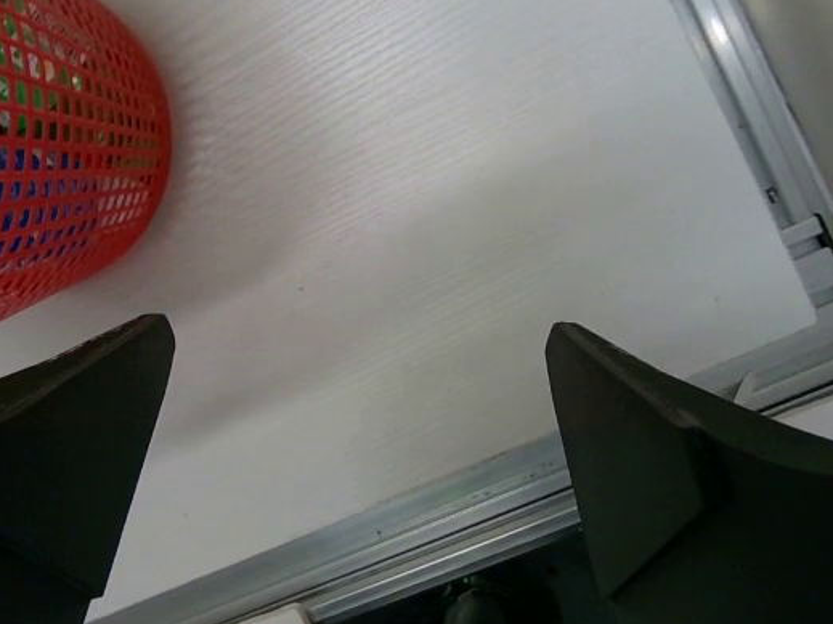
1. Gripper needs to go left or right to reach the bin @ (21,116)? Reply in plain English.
The lateral correction needed for the bin @ (21,116) is to the left.
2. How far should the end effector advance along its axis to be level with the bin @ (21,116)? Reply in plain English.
To be level with the bin @ (21,116), the gripper must still advance 10.0 cm.
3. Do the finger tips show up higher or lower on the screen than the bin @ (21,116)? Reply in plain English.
The finger tips are lower in the picture.
